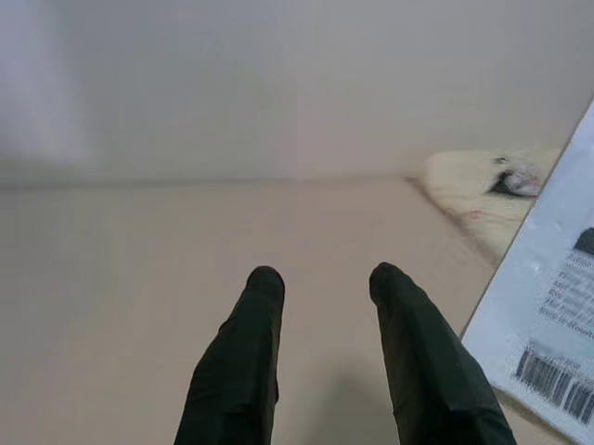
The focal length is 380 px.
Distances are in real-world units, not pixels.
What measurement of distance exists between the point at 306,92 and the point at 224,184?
0.285 meters

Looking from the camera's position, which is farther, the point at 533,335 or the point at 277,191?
the point at 277,191

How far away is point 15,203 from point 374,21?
859mm

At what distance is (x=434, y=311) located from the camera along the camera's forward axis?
0.265 feet

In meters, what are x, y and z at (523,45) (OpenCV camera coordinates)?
(0.516, -0.408, 0.874)

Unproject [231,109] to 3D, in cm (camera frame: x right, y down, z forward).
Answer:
(-15.4, -24.8, 83.8)

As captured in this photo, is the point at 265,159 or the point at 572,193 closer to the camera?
the point at 572,193

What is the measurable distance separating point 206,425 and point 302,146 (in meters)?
0.865

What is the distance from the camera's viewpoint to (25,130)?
81.5 cm

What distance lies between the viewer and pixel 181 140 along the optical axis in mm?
856

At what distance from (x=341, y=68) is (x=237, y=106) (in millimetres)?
244

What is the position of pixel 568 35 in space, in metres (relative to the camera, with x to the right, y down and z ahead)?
(0.622, -0.433, 0.881)

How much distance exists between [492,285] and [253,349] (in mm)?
168

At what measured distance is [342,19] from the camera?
0.794 metres

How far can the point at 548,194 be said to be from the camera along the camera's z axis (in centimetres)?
20.4

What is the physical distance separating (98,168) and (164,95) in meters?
0.234

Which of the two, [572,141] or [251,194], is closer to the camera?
[572,141]

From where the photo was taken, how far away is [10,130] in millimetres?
812

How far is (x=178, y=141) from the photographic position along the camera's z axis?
2.810 ft

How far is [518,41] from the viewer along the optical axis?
0.866 meters

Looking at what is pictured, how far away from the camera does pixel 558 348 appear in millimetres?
172
